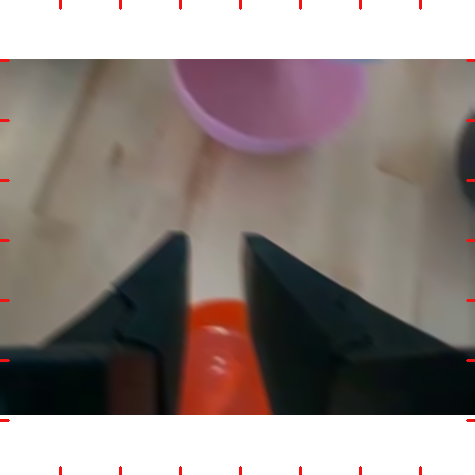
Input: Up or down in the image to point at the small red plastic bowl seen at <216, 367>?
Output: down
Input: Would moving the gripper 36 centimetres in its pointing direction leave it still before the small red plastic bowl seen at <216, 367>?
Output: no
